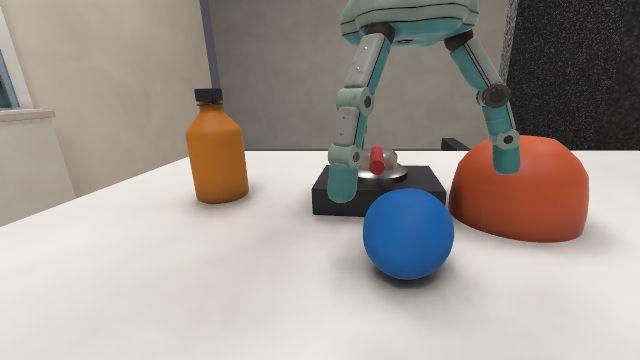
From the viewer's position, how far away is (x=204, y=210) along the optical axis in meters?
0.38

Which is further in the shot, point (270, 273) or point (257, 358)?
point (270, 273)

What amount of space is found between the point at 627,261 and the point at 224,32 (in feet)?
16.15

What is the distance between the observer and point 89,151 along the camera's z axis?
62.63 inches

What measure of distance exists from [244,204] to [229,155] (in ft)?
0.23

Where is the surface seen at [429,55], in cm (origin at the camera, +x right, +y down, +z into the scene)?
(148.2, -168.5, 388.8)

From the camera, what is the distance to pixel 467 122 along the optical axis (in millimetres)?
4057

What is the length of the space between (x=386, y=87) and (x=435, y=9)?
421.5cm

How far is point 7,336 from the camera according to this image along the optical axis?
0.611 ft

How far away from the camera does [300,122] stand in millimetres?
4484

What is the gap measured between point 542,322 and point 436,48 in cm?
434.7

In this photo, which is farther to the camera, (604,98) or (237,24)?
(237,24)

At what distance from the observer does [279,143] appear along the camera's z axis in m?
4.65

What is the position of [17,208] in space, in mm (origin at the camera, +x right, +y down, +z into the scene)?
(-1245, 117, 1182)

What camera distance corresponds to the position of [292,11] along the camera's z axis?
4025mm

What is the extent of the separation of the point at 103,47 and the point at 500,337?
2193mm

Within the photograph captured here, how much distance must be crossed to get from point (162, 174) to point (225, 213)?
0.27 m

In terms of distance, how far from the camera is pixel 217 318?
194mm

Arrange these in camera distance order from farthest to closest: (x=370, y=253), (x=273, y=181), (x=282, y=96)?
(x=282, y=96) > (x=273, y=181) > (x=370, y=253)

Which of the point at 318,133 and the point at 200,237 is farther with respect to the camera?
the point at 318,133

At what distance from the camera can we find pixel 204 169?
374 mm

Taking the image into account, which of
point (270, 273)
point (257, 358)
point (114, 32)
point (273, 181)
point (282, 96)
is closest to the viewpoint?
point (257, 358)

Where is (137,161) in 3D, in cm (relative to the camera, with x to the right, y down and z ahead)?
(-121.7, -12.3, 191.6)
